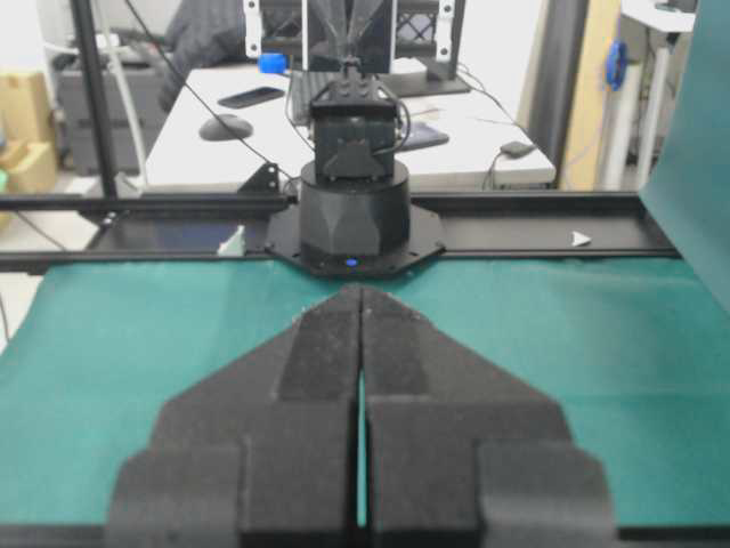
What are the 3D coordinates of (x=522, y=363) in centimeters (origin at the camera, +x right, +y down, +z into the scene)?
(14.1, 6.8, 64.5)

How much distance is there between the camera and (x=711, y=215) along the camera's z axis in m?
0.73

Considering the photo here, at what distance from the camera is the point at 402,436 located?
93 mm

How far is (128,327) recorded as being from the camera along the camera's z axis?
680 millimetres

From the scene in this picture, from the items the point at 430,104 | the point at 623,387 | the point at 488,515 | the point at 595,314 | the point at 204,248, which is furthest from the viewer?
the point at 430,104

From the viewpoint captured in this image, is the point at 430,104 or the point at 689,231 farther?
the point at 430,104

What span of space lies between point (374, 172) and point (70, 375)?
336mm

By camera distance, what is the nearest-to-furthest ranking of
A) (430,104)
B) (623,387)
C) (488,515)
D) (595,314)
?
1. (488,515)
2. (623,387)
3. (595,314)
4. (430,104)

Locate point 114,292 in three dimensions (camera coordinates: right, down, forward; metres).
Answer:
(-0.242, 0.008, 0.731)

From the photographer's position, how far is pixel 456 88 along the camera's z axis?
4.778 ft

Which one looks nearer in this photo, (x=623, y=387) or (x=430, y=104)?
(x=623, y=387)

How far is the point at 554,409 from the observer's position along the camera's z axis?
3.69 inches

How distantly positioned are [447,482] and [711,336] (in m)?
0.68

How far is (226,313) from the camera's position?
2.296 ft

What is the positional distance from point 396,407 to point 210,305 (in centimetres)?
63.1

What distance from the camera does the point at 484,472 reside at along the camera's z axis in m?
0.08

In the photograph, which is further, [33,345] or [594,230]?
[594,230]

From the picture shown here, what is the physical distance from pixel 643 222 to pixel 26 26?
310.0cm

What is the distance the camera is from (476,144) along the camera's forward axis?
1.18 metres

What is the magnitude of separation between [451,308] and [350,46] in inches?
10.34

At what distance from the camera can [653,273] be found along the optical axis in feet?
2.57

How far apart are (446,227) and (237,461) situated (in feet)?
2.66

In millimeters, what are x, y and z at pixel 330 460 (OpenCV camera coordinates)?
(-4, 21, 87)
